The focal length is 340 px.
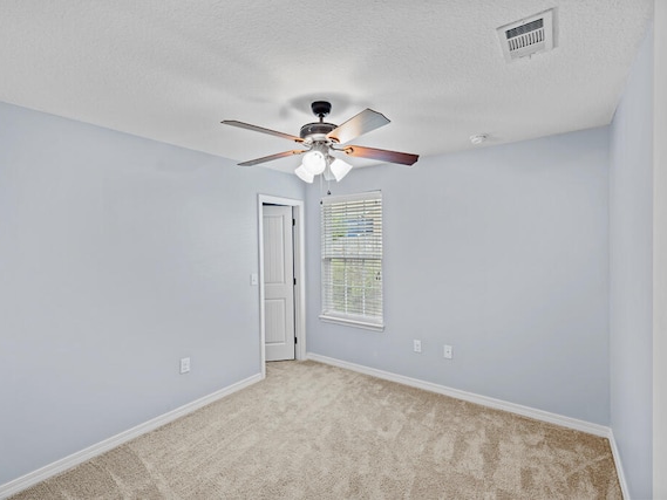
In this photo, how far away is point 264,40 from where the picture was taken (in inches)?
60.8

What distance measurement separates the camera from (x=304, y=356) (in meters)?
4.54

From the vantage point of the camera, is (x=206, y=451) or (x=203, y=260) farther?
(x=203, y=260)

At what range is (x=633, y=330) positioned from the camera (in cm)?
174

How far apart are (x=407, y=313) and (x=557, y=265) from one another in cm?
150

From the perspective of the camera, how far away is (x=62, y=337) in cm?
243

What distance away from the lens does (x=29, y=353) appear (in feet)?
7.51

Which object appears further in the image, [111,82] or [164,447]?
[164,447]

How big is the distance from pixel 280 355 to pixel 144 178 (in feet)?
8.99

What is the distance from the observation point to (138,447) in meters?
2.64

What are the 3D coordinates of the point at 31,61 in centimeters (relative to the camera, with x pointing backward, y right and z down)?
(-174, -151, -94)

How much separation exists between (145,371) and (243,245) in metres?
1.50

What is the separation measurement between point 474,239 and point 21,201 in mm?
3519

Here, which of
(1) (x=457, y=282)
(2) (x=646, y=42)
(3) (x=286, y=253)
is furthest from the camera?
(3) (x=286, y=253)

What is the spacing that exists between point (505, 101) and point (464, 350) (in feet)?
7.45

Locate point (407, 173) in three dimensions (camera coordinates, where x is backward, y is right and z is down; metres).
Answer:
(-3.63, 0.80, -0.82)

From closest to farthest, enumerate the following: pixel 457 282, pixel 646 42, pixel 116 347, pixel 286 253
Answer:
1. pixel 646 42
2. pixel 116 347
3. pixel 457 282
4. pixel 286 253

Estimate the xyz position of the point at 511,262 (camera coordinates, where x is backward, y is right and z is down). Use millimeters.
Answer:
(-3012, 1616, 117)

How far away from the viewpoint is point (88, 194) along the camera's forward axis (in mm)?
2565

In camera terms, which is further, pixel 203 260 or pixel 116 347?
pixel 203 260

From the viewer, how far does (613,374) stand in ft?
7.95

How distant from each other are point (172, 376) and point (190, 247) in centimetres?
118

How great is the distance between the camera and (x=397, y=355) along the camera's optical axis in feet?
12.3
